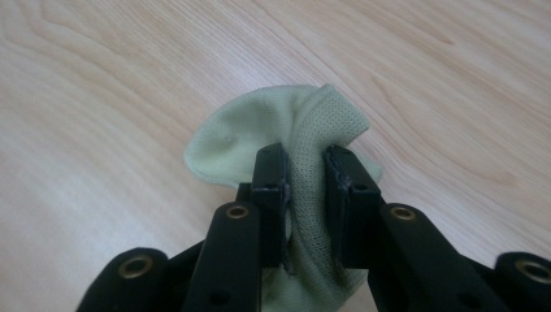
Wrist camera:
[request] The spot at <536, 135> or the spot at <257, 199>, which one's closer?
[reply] The spot at <257, 199>.
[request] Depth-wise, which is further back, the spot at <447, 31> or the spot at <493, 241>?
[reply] The spot at <447, 31>.
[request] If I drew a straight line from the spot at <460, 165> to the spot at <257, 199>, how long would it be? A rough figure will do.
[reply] 6 inches.
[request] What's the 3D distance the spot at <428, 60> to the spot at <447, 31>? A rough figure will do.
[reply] 1 inch.
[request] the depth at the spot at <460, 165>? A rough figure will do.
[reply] 6 inches.
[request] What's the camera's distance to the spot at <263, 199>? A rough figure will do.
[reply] 3 inches.
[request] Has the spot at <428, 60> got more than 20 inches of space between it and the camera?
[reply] Nope.
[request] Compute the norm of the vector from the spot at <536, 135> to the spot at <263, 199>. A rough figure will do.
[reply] 7 inches.
